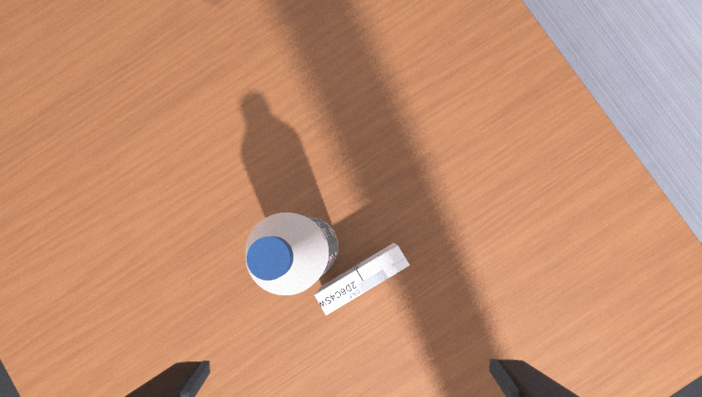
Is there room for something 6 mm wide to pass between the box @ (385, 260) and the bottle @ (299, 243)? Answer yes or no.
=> yes
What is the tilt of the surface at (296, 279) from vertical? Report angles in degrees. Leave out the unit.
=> 29
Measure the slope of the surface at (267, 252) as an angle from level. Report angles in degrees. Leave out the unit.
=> 0
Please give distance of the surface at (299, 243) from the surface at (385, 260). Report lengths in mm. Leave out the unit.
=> 119
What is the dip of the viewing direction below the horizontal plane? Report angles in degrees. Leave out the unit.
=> 85
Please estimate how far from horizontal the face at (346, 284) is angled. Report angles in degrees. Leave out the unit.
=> 0
